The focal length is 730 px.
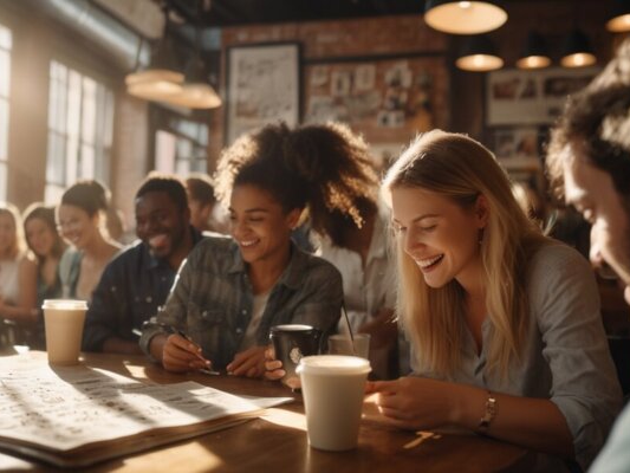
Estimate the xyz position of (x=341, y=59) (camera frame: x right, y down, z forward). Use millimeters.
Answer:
(230, -1587, 6584)

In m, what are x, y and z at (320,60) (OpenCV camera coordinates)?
(0.05, -1.59, 6.62)

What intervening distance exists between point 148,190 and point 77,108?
3424 millimetres

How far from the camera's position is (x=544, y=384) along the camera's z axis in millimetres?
1593

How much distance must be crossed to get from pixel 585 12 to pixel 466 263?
5609 millimetres

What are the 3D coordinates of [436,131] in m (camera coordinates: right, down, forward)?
(0.29, -0.25, 1.75)

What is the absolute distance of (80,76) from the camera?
5890mm

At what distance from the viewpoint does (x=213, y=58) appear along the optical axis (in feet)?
23.6

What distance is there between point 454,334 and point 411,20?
5.26 metres

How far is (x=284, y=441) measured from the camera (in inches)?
45.2

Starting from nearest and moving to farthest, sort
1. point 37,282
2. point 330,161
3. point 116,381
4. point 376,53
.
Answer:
1. point 116,381
2. point 330,161
3. point 37,282
4. point 376,53

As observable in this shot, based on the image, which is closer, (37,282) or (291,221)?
(291,221)

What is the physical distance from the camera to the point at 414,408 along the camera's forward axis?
48.4 inches

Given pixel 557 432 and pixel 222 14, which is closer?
pixel 557 432

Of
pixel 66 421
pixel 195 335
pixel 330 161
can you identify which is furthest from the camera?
pixel 330 161

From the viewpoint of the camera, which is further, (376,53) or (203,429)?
(376,53)

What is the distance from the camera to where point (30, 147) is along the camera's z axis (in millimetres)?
5053

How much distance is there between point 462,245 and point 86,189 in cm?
279

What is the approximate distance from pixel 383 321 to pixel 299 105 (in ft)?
14.3

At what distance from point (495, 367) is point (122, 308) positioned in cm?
169

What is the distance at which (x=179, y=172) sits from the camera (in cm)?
732

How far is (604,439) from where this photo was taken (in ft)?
4.25

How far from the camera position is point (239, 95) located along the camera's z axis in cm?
678
